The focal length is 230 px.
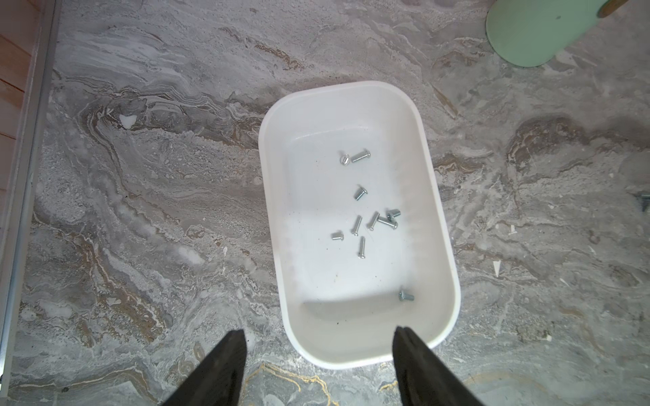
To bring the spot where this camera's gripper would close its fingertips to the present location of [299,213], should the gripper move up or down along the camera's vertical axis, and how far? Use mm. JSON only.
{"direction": "up", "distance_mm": 44}

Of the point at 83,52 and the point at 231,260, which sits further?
the point at 83,52

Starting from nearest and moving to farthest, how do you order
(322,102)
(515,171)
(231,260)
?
(322,102) → (231,260) → (515,171)

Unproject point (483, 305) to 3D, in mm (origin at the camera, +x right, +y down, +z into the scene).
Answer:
(191, 106, 264)

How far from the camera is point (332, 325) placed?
0.252 meters

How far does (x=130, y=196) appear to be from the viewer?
27.0 centimetres

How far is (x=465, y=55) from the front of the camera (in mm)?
303

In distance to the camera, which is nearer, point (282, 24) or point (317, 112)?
point (317, 112)

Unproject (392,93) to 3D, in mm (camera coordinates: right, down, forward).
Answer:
(73, -107, 229)

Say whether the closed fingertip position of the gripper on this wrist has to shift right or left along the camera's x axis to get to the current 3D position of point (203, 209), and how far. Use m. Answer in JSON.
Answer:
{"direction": "left", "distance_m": 0.137}

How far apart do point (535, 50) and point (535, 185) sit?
156 millimetres

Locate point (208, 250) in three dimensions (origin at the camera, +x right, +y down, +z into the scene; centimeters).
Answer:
(-12.9, 4.7, 26.4)

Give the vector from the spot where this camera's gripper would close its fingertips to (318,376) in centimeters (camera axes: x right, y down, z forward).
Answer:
(-0.1, 12.4, 15.5)

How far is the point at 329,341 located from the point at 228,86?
1.001 feet

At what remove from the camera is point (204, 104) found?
0.286 m

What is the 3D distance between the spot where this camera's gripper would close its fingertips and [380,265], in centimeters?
18.3

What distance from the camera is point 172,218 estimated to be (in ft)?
0.878

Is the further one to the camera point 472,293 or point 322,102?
point 472,293

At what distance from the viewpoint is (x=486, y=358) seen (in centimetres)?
25.7

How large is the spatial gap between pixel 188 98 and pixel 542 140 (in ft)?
1.487

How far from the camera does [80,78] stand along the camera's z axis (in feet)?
0.941

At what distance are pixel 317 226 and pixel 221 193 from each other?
0.395ft

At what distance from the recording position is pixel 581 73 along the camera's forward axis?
304 millimetres

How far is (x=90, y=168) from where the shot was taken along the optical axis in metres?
0.273

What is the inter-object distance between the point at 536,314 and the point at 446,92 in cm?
27.4

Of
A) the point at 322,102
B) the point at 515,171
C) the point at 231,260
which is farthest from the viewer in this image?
the point at 515,171

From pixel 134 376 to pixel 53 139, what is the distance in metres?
0.279
